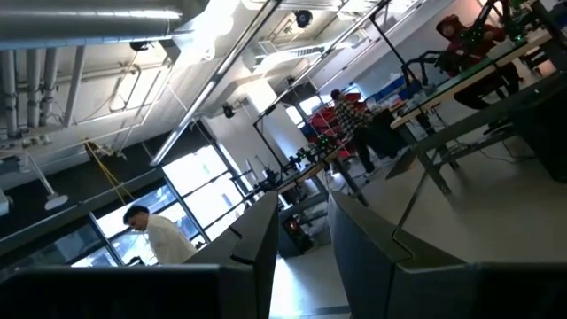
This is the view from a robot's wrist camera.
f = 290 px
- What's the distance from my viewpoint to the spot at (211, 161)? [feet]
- In this image, the depth of the spot at (211, 161) is roughly 18.1 feet.
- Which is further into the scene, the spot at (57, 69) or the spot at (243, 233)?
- Seen from the camera, of the spot at (57, 69) and the spot at (243, 233) the further one is the spot at (57, 69).
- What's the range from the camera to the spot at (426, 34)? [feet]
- The camera sees the spot at (426, 34) at a depth of 14.9 feet.
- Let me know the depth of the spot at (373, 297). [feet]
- Relative to the camera, the spot at (373, 297) sits at a depth of 0.2 feet.
